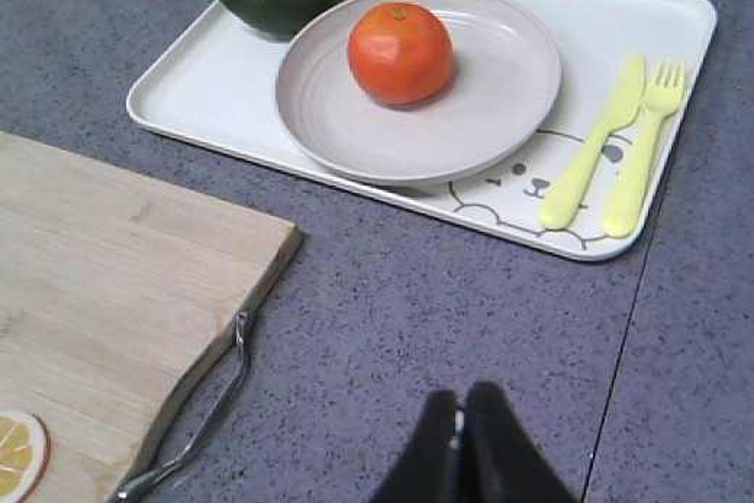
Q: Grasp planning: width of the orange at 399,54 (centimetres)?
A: 6.9 centimetres
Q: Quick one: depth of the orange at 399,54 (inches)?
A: 18.3 inches
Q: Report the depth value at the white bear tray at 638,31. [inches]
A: 21.2 inches
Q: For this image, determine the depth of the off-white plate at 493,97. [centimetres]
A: 50.8 centimetres
